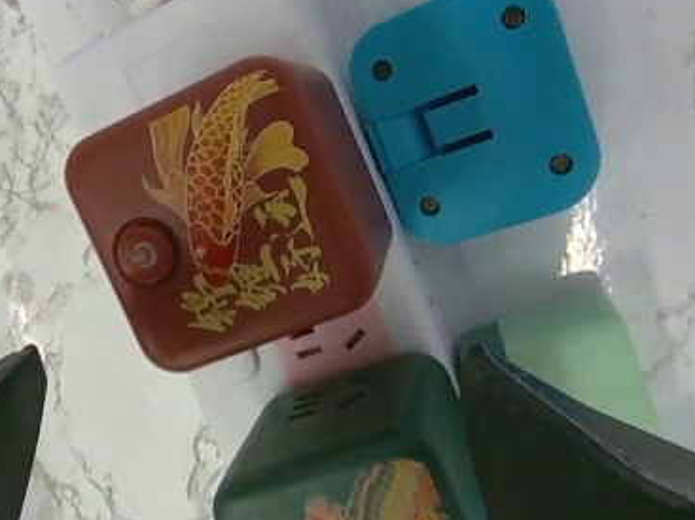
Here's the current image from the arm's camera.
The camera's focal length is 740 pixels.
If the blue plug at (472, 104) slid into the dark green cube at (349, 515), which way would the dark green cube at (349, 515) get knocked from the camera's view, left or right? Answer: left
Always grabbing the leftmost remaining item in view, which of the white power strip at (256, 8) or the blue plug at (472, 104) gets picked second? Answer: the blue plug
A graduated filter darkens the photo progressively toward its top edge. Which of the blue plug at (472, 104) or the dark green cube at (349, 515) gets darkened more? Answer: the blue plug
